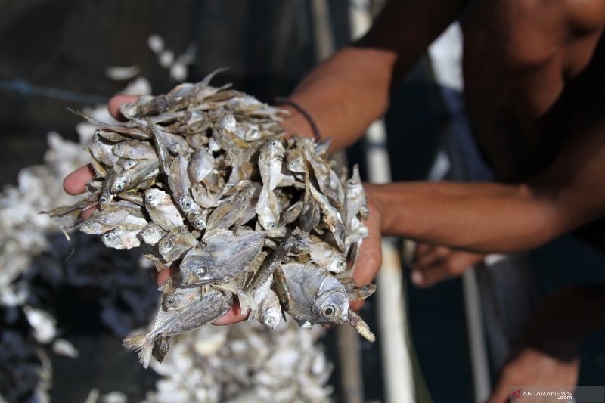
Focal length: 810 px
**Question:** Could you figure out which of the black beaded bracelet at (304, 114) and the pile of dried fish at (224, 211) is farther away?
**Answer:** The black beaded bracelet sits farther back.

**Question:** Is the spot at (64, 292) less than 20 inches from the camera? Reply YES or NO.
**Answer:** NO

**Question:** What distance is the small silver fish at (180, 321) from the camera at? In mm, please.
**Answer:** The small silver fish at (180, 321) sits about 533 millimeters away.

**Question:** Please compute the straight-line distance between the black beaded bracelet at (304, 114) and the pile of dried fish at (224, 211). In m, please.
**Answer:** Just about 0.175 meters.

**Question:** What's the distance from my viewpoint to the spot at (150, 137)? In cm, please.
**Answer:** It's about 57.9 centimeters away.

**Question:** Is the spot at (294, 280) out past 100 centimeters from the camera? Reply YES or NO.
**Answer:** NO

